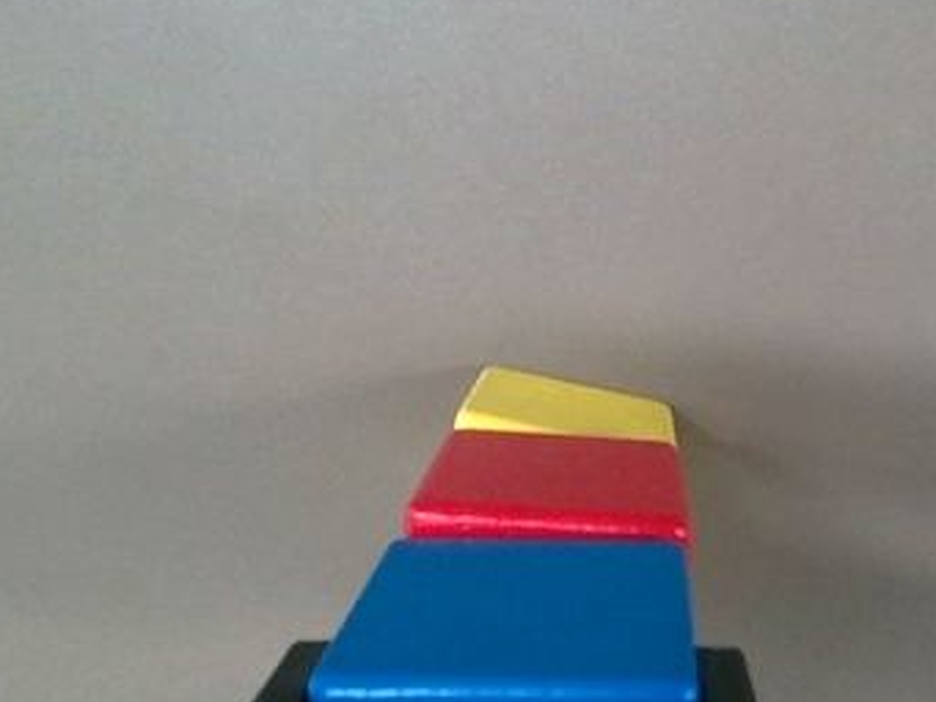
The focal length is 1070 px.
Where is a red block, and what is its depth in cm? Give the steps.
Position in the image: (496, 485)
Endpoints: (421, 482), (682, 495)
Span in the image = √((682 - 421)² + (495 - 482)²) = 261 px
Actual span ≈ 4.7 cm
Depth = focal length × actual span / span in the image = 1070 × 4.7 / 261 = 19.3 cm
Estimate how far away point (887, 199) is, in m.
0.26
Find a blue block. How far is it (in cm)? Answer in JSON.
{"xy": [505, 686], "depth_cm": 13.3}
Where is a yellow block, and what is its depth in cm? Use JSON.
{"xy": [510, 397], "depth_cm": 24.9}
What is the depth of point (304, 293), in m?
0.27
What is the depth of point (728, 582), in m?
0.28
